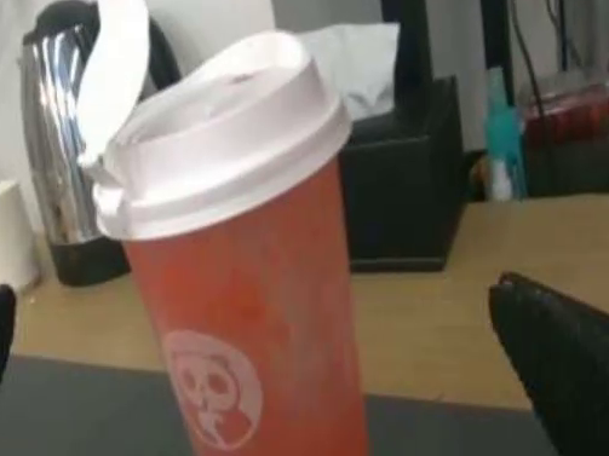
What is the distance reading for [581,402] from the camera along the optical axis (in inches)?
4.14

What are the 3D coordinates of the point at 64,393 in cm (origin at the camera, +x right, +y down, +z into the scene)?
(-20.8, 10.9, 48.2)

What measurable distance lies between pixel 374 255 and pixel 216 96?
1.158ft

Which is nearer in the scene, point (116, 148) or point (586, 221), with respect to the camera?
point (116, 148)

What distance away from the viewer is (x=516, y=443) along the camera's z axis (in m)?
0.349

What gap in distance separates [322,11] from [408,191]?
27.9 centimetres

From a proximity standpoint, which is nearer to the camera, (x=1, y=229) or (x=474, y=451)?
(x=474, y=451)

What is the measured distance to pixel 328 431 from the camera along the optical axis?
207 millimetres

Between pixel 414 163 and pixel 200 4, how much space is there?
0.314 metres

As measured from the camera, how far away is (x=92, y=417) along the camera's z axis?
1.457ft

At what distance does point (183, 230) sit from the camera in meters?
0.164

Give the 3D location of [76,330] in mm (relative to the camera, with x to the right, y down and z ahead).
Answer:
(-234, 80, 573)

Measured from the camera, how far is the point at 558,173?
1.001m

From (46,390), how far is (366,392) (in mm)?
283

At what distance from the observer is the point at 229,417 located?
19.3cm

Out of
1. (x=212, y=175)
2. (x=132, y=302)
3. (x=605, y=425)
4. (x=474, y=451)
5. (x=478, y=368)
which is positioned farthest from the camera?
(x=132, y=302)

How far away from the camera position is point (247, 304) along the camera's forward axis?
6.97 inches

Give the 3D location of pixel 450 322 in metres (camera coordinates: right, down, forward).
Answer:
(0.105, 0.052, 0.454)

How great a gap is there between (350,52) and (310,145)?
1.288 feet

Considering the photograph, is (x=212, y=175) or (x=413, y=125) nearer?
(x=212, y=175)

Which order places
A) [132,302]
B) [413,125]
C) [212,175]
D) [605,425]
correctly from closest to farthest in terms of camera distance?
1. [605,425]
2. [212,175]
3. [413,125]
4. [132,302]

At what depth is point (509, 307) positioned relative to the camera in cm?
12.4

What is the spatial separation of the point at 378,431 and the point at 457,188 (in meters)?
0.249
